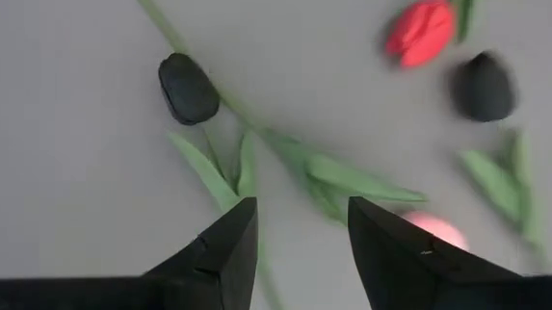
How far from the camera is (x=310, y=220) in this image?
0.230 metres

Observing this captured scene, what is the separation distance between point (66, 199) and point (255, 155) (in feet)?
0.450

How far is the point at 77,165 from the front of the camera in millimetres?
215

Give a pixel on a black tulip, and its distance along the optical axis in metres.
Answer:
(189, 90), 0.190 metres

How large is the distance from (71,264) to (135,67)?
148 millimetres

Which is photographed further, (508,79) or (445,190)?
(445,190)

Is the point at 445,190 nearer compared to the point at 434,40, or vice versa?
the point at 434,40

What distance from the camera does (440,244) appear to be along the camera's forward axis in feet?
0.234

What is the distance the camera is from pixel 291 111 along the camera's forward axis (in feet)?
0.727

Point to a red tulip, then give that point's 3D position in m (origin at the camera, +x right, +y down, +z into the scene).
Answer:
(420, 31), at (0.093, -0.080, 0.200)

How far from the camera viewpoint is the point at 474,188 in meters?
0.236

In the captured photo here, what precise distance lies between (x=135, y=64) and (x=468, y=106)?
232mm

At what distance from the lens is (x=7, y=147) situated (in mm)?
210

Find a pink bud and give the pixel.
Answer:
(435,228)

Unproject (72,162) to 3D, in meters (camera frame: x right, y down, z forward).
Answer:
(-0.142, 0.005, 0.215)

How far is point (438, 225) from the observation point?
8.54 inches

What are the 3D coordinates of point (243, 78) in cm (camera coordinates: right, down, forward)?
(-2.3, -5.3, 21.7)

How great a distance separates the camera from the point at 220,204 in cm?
22.0

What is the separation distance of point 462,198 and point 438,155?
0.129ft

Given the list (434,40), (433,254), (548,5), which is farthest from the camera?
(548,5)
